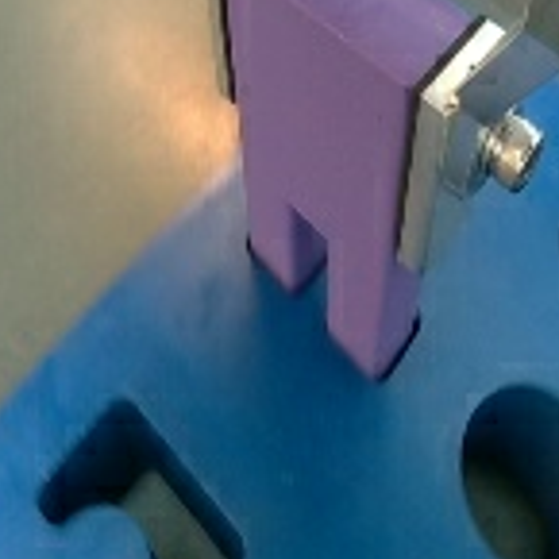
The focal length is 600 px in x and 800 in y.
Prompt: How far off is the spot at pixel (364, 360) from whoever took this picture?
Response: 16.9 cm

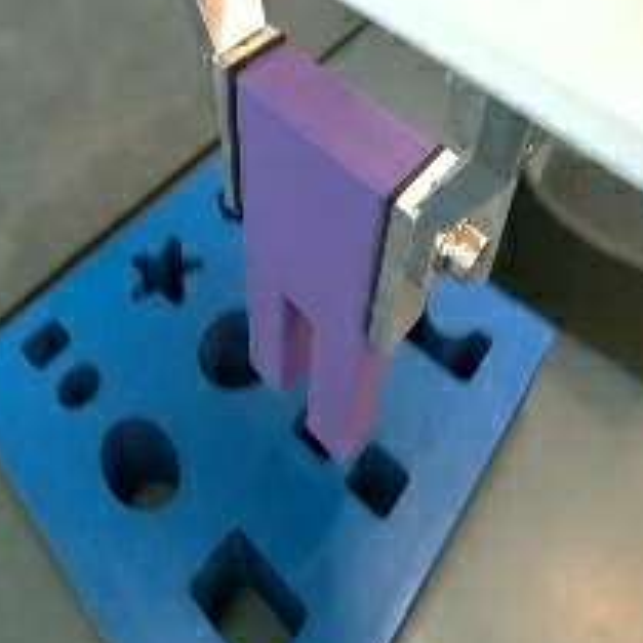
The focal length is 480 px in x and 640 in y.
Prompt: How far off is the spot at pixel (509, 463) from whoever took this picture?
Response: 28.1 cm

